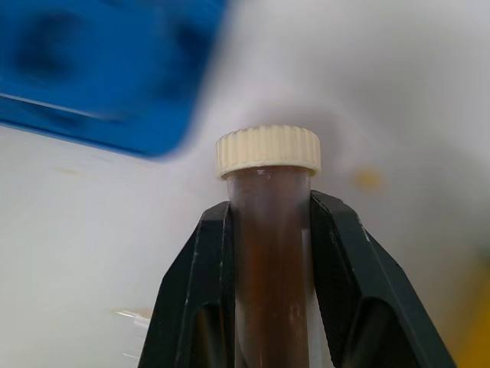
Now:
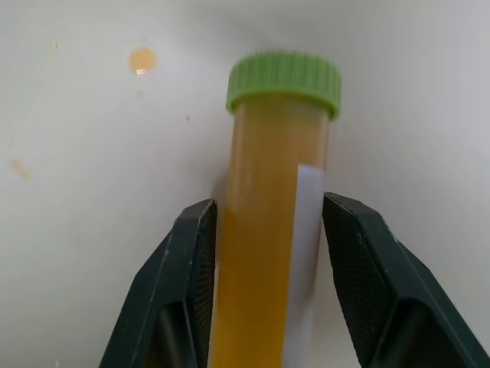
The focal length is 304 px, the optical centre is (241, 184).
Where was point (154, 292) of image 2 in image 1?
on the gripper
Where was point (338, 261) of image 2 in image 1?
on the gripper
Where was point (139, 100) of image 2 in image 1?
hidden
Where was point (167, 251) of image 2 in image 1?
on the gripper
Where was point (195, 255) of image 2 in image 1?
on the gripper
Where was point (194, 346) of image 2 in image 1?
on the gripper
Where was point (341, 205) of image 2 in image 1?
on the gripper
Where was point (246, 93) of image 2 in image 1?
moved
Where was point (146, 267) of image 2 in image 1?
on the gripper
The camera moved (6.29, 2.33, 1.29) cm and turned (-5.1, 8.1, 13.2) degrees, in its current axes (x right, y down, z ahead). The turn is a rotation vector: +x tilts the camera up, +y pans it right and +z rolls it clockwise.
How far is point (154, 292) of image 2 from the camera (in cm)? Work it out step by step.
Match in image 1: it moves with the camera, so can't triangulate
Estimated depth ≈ 6.1 cm
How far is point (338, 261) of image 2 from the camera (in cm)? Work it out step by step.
Match in image 1: it moves with the camera, so can't triangulate
Estimated depth ≈ 8.5 cm
